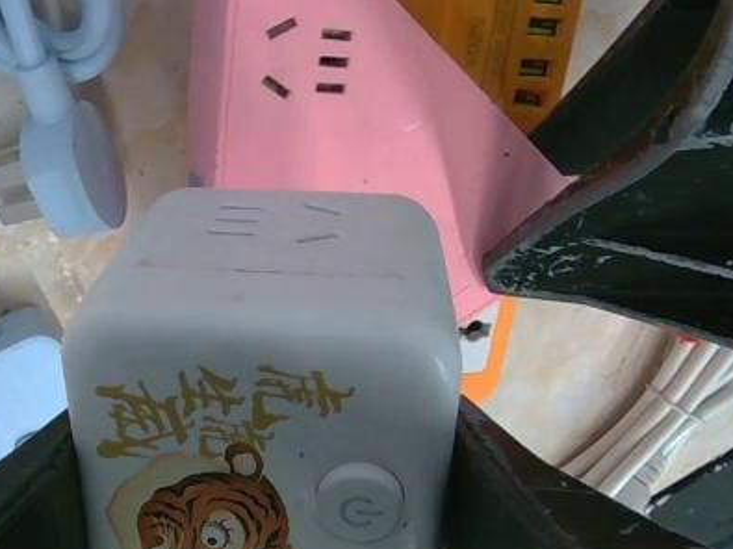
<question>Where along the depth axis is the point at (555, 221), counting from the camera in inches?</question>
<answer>Estimated at 8.4 inches.</answer>
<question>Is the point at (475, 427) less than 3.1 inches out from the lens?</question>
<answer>no</answer>
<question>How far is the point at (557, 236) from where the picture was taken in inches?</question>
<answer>8.5 inches or so.</answer>
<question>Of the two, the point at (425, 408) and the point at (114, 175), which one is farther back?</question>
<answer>It's the point at (114, 175).</answer>
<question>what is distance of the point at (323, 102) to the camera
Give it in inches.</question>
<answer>8.0 inches or so.</answer>
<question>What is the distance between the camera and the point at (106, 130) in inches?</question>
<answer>Its depth is about 8.9 inches.</answer>
